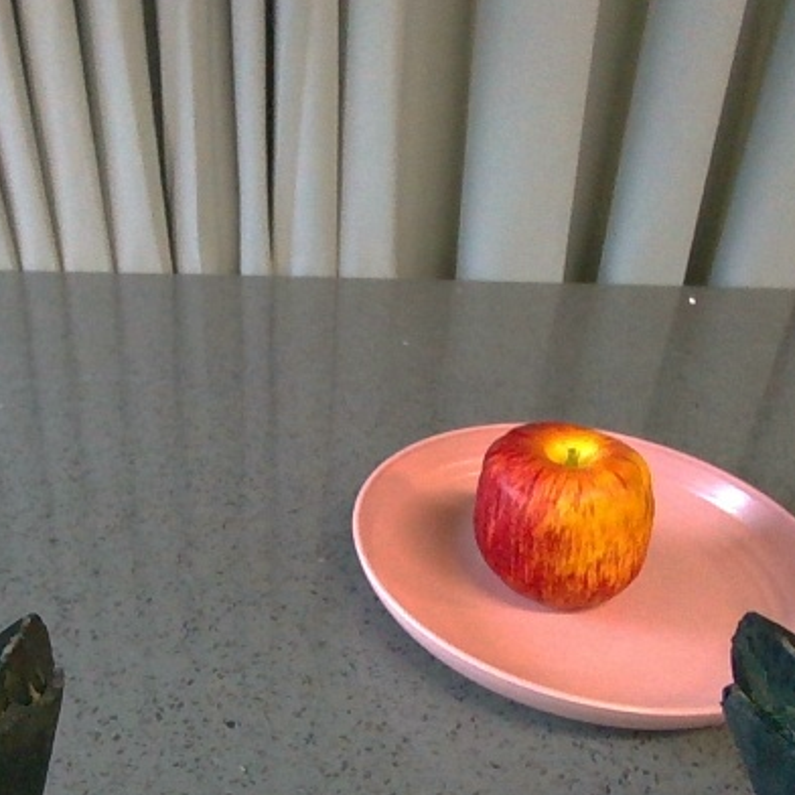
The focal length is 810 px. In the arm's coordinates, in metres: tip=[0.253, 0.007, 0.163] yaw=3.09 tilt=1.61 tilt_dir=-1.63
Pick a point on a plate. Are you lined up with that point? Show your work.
Plate: at (694, 627)
Going straight down, the gripper lands: below the picture
Offset right in the picture ≈ 0.153 m
Offset up in the picture ≈ 0.174 m
Picture right, in the arm's axes = (cos(yaw), sin(yaw)) = (cos(3.09), sin(3.09)) = (-0.999, 0.052)
Picture up, in the arm's axes = (-sin(yaw), cos(yaw)) = (-0.052, -0.999)
Move = offset right × picture right + offset up × picture up = 0.153 × (-0.999, 0.052) + 0.174 × (-0.052, -0.999) = (-0.162, -0.166) m
New position = tip + move = (0.253, 0.007) + (-0.162, -0.166) = (0.091, -0.159) m
Length of the move = √((-0.162)² + (-0.166)²) = 0.232 m
Lined up (within 0.02 m)? 0.232 ≥ 0.02, so no
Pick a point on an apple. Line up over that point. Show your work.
Apple: at (562, 516)
Going straight down, the gripper lands: below the picture
Offset right in the picture ≈ 0.089 m
Offset up in the picture ≈ 0.172 m
Picture right, in the arm's axes = (cos(yaw), sin(yaw)) = (cos(3.09), sin(3.09)) = (-0.999, 0.052)
Picture up, in the arm's axes = (-sin(yaw), cos(yaw)) = (-0.052, -0.999)
Move = offset right × picture right + offset up × picture up = 0.089 × (-0.999, 0.052) + 0.172 × (-0.052, -0.999) = (-0.098, -0.167) m
New position = tip + move = (0.253, 0.007) + (-0.098, -0.167) = (0.155, -0.160) m
Length of the move = √((-0.098)² + (-0.167)²) = 0.194 m
Lined up before moving (within 0.02 m)? 0.194 ≥ 0.02, so no
